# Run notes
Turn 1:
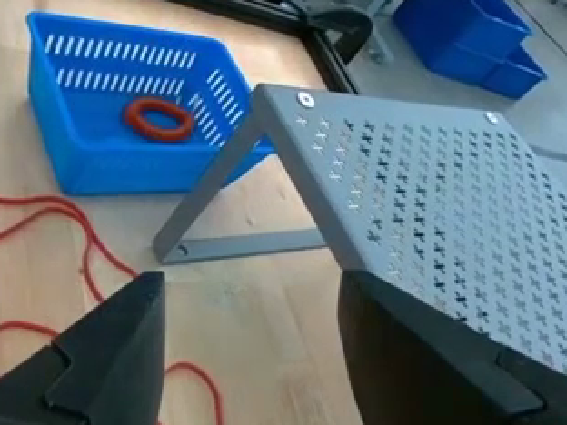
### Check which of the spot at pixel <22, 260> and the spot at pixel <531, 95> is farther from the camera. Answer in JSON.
{"estimate": "spot at pixel <531, 95>"}

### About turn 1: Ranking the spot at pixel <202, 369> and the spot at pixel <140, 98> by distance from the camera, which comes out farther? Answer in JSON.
{"estimate": "spot at pixel <140, 98>"}

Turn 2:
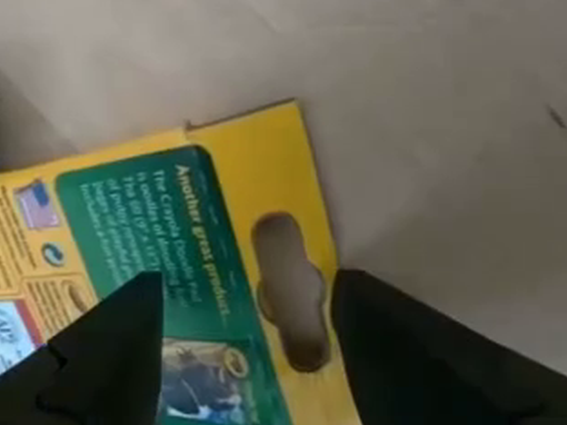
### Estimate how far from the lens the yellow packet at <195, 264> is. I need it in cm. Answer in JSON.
{"estimate_cm": 10.9}

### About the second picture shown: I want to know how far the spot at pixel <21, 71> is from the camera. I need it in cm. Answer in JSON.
{"estimate_cm": 10.9}

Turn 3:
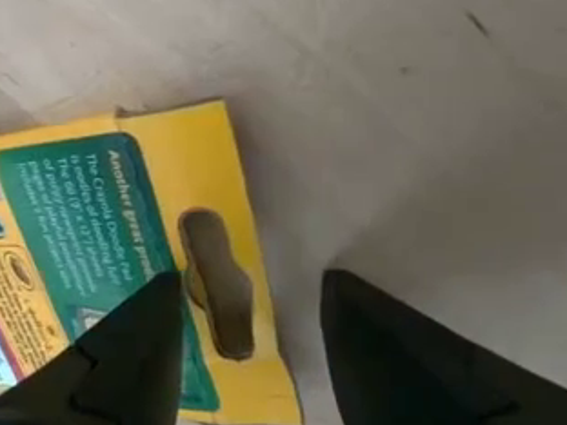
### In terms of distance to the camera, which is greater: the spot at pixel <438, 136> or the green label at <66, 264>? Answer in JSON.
{"estimate": "green label at <66, 264>"}

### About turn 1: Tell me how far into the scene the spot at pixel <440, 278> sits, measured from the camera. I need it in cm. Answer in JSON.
{"estimate_cm": 25.3}

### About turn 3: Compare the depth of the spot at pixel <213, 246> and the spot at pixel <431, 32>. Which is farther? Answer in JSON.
{"estimate": "spot at pixel <213, 246>"}

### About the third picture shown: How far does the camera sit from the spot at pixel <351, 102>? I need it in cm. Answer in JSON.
{"estimate_cm": 9.2}

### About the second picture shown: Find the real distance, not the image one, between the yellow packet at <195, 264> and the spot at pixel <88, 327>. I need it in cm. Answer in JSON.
{"estimate_cm": 3.5}

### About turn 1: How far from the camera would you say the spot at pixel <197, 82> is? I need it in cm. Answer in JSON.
{"estimate_cm": 44.5}

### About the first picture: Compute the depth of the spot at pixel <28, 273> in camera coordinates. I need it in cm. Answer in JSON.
{"estimate_cm": 29.6}

